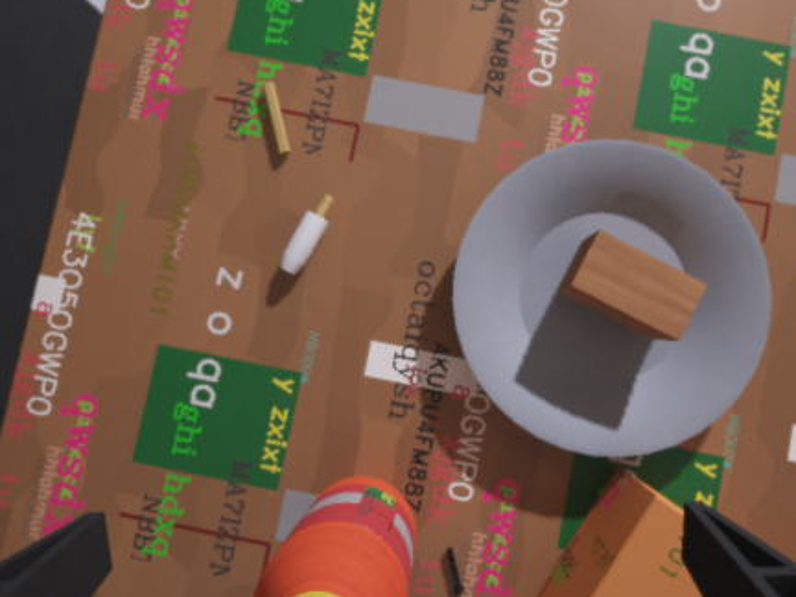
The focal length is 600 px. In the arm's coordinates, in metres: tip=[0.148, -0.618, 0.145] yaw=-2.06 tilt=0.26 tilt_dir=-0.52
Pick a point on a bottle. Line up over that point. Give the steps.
Bottle: pixel (343, 559)
Going straight down, the gripper lands at: (424, 406)
Error right in the image ≈ -0.024 m
Error up in the image ≈ -0.038 m
Image right, in the arm's axes = (cos(yaw), sin(yaw)) = (cos(-2.06), sin(-2.06)) = (-0.470, -0.883)
Image up, in the arm's axes = (-sin(yaw), cos(yaw)) = (0.883, -0.470)
Move = error right × image right + error up × image up = -0.024 × (-0.470, -0.883) + (-0.038) × (0.883, -0.470) = (-0.022, 0.039) m
New position = tip + move = (0.148, -0.618) + (-0.022, 0.039) = (0.126, -0.579) m
Length of the move = √((-0.022)² + 0.039²) = 0.045 m
Already lined up (within 0.02 m)? 0.045 ≥ 0.02, so no
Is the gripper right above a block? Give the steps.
Block: pixel (632, 288)
Going straight down, the gripper lands at: (424, 406)
Error right in the image ≈ 0.089 m
Error up in the image ≈ 0.052 m
Image right, in the arm's axes = (cos(yaw), sin(yaw)) = (cos(-2.06), sin(-2.06)) = (-0.470, -0.883)
Image up, in the arm's axes = (-sin(yaw), cos(yaw)) = (0.883, -0.470)
Move = error right × image right + error up × image up = 0.089 × (-0.470, -0.883) + 0.052 × (0.883, -0.470) = (0.004, -0.103) m
New position = tip + move = (0.148, -0.618) + (0.004, -0.103) = (0.152, -0.721) m
Length of the move = √(0.004² + (-0.103)²) = 0.103 m
Lined up (within 0.02 m)? 0.103 ≥ 0.02, so no
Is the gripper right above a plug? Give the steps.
Plug: pixel (306, 236)
Going straight down, the gripper lands at: (424, 406)
Error right in the image ≈ -0.053 m
Error up in the image ≈ 0.081 m
Image right, in the arm's axes = (cos(yaw), sin(yaw)) = (cos(-2.06), sin(-2.06)) = (-0.470, -0.883)
Image up, in the arm's axes = (-sin(yaw), cos(yaw)) = (0.883, -0.470)
Move = error right × image right + error up × image up = -0.053 × (-0.470, -0.883) + 0.081 × (0.883, -0.470) = (0.096, 0.009) m
New position = tip + move = (0.148, -0.618) + (0.096, 0.009) = (0.244, -0.609) m
Length of the move = √(0.096² + 0.009²) = 0.096 m
Lined up (within 0.02 m)? 0.096 ≥ 0.02, so no
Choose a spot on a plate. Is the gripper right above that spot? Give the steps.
Plate: pixel (585, 351)
Going straight down, the gripper lands at: (424, 406)
Error right in the image ≈ 0.076 m
Error up in the image ≈ 0.026 m
Image right, in the arm's axes = (cos(yaw), sin(yaw)) = (cos(-2.06), sin(-2.06)) = (-0.470, -0.883)
Image up, in the arm's axes = (-sin(yaw), cos(yaw)) = (0.883, -0.470)
Move = error right × image right + error up × image up = 0.076 × (-0.470, -0.883) + 0.026 × (0.883, -0.470) = (-0.013, -0.079) m
New position = tip + move = (0.148, -0.618) + (-0.013, -0.079) = (0.135, -0.697) m
Length of the move = √((-0.013)² + (-0.079)²) = 0.080 m
Lined up (within 0.02 m)? 0.080 ≥ 0.02, so no
